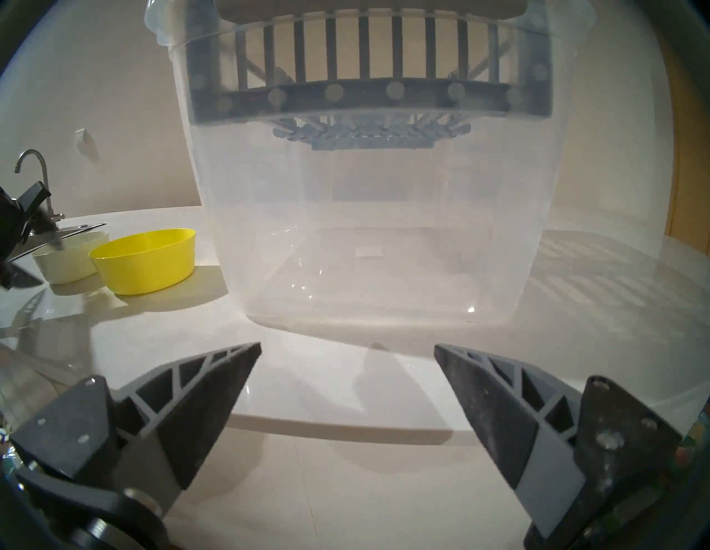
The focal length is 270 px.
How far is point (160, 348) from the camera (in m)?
0.178
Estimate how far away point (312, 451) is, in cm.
11.6
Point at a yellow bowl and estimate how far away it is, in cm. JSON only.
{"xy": [144, 262], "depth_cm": 23.9}
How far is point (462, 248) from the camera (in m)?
0.174
